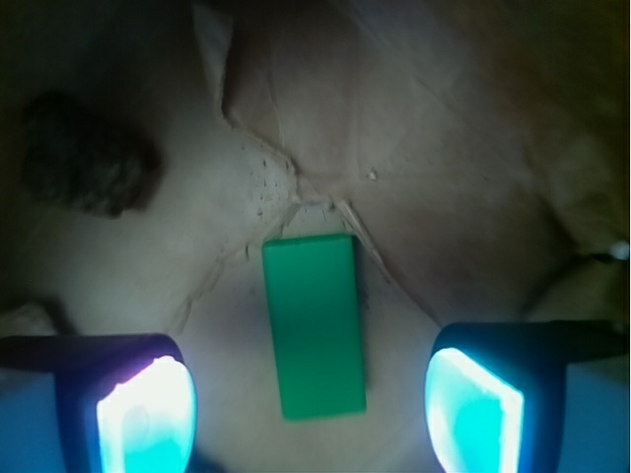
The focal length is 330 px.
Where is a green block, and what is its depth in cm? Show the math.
Position in the image: (315, 328)
Edge pixels: (307, 238), (322, 417)
Apparent size = √((322 - 307)² + (417 - 238)²) = 180 px
True size ≈ 6.0 cm
Distance = focal length · true size / apparent size = 330 · 6.0 / 180 = 11.0 cm
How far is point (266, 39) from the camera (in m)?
0.105
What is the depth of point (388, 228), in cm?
11.2
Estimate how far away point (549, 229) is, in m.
0.106
